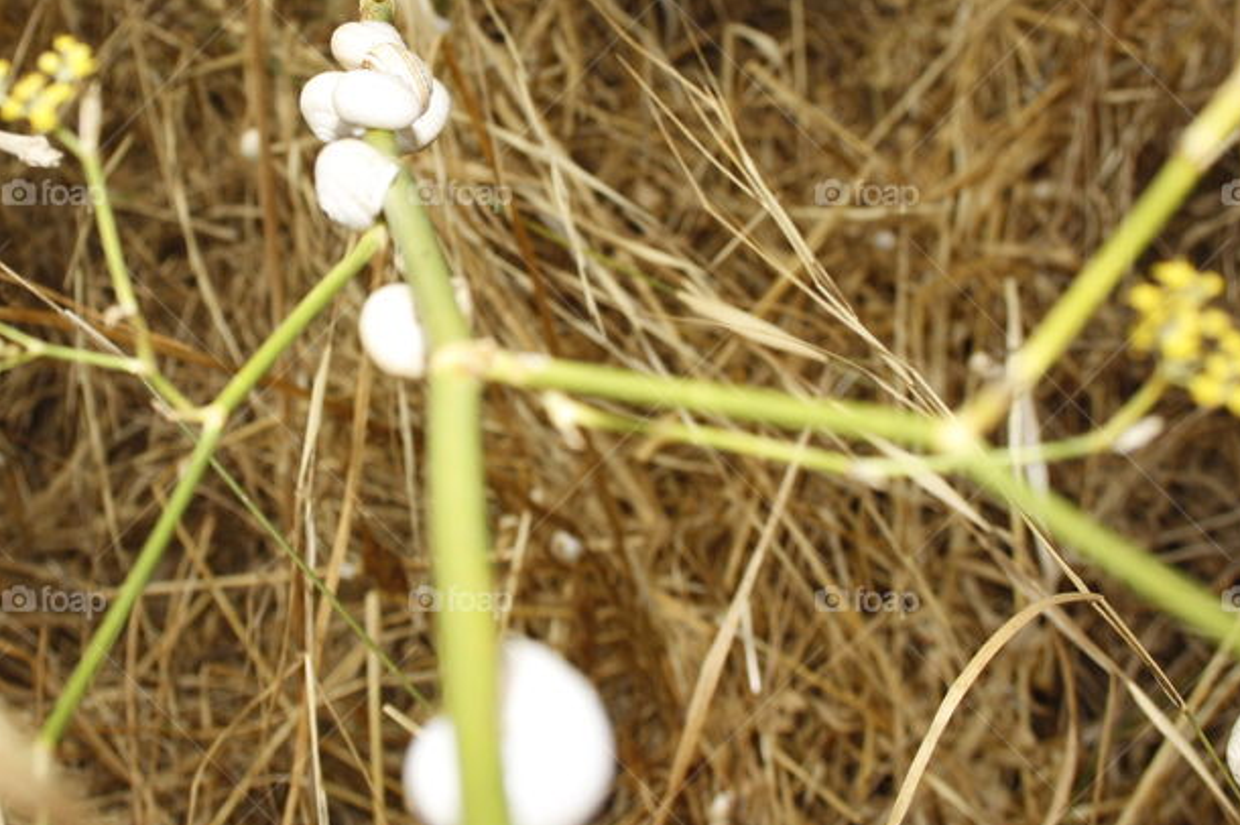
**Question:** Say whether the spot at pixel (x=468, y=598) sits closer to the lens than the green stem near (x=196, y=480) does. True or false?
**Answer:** true

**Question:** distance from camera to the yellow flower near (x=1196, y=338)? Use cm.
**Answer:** around 23.3 cm

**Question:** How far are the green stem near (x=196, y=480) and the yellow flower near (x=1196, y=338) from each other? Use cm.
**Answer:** around 12.8 cm

